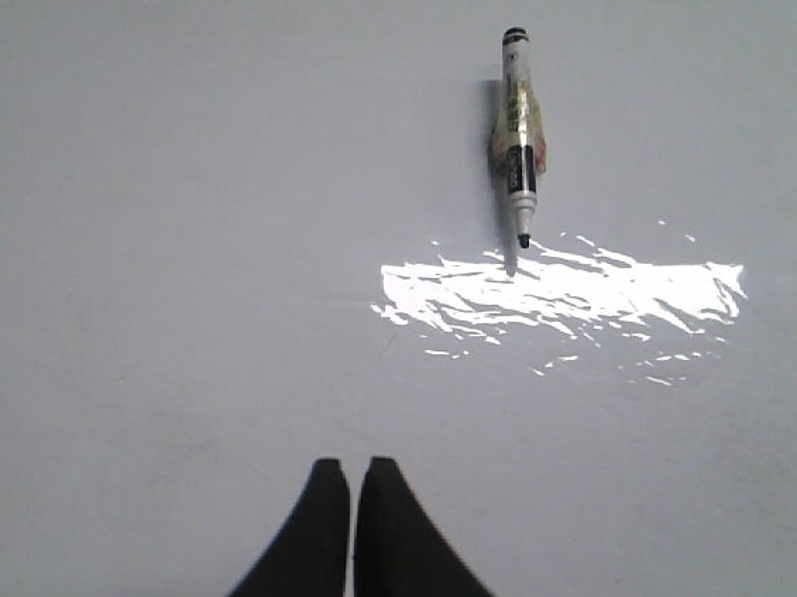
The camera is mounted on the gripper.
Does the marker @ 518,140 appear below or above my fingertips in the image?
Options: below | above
above
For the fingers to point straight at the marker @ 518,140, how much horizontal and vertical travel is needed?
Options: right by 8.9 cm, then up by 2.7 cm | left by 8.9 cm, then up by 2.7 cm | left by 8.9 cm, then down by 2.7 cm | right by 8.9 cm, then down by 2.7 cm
right by 8.9 cm, then up by 2.7 cm
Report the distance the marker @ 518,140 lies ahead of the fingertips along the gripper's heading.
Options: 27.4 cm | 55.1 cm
27.4 cm
